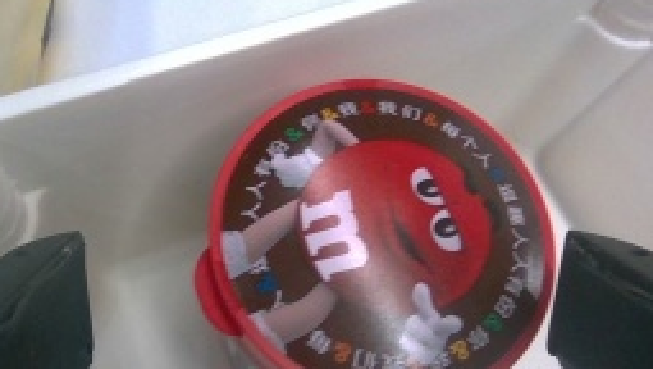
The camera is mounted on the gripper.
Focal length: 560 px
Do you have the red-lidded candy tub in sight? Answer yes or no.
yes

